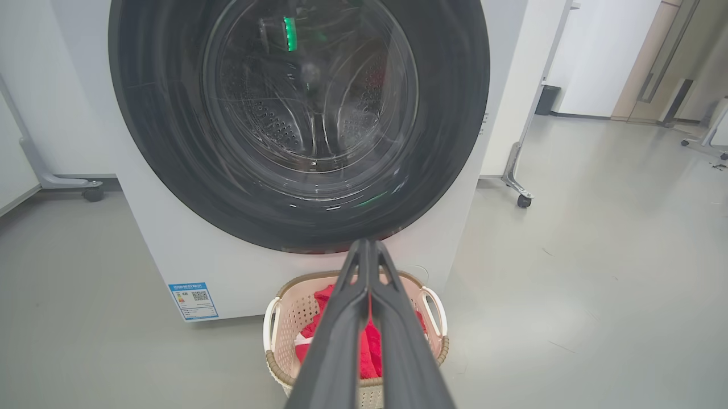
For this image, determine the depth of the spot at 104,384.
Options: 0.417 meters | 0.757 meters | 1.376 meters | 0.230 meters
0.417 meters
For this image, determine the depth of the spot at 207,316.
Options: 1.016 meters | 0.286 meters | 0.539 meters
0.539 meters
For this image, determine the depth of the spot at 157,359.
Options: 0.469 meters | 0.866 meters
0.469 meters
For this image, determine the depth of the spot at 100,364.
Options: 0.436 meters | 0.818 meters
0.436 meters
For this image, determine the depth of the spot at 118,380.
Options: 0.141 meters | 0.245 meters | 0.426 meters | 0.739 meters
0.426 meters
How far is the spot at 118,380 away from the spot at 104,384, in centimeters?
1.9 centimeters
